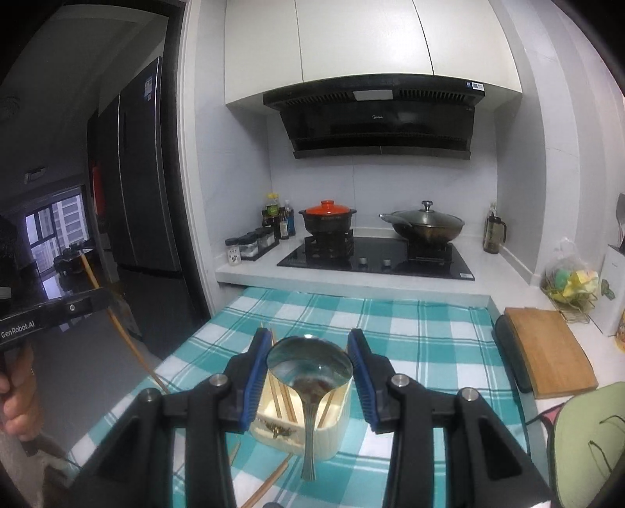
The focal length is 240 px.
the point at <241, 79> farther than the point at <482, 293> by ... 0.17 m
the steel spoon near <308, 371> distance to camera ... 0.10 m
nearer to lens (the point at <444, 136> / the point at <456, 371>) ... The point at <456, 371>
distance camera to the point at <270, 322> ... 0.69 m
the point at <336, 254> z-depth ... 0.98 m
